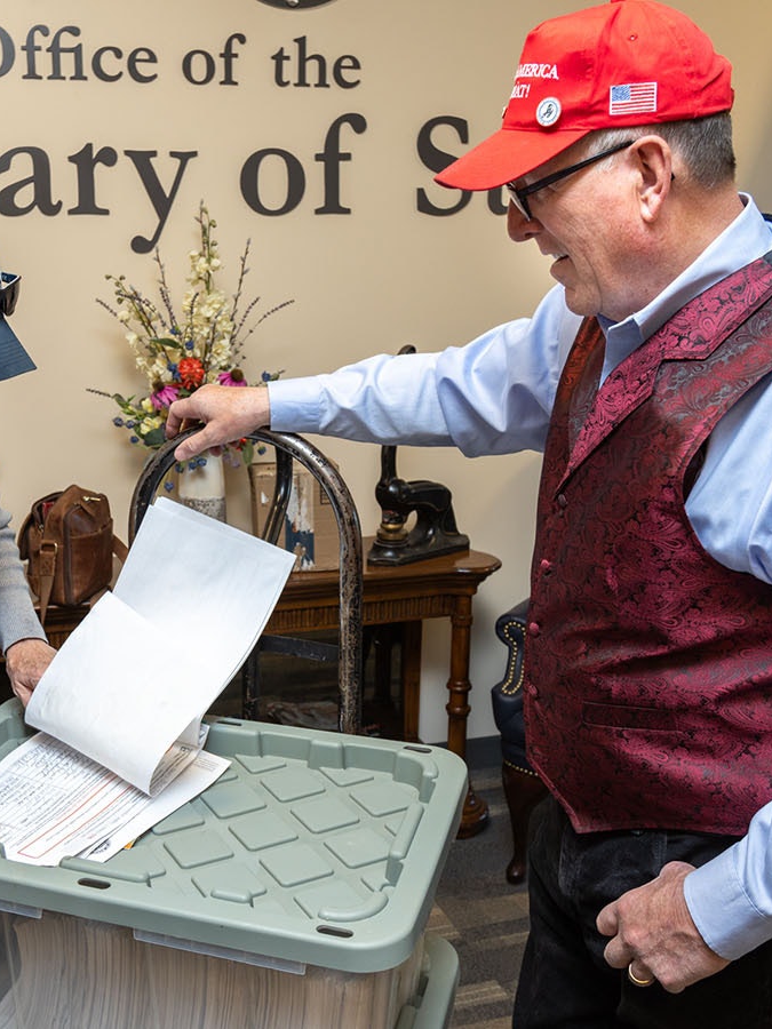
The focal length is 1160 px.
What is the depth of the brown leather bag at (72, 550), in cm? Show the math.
Endpoints: (48, 494), (92, 602)
Actual size ≈ 25.4 cm
Size in the image = √((92 − 48)² + (602 − 494)²) = 117 px
Depth = focal length × actual size ÷ size in the image = 1160 × 25.4 ÷ 117 = 251.8 cm
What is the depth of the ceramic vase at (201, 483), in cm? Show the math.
Endpoints: (220, 454), (220, 521)
Actual size ≈ 15.8 cm
Size in the image = 521 − 454 = 67 px
Depth = focal length × actual size ÷ size in the image = 1160 × 15.8 ÷ 67 = 273.6 cm
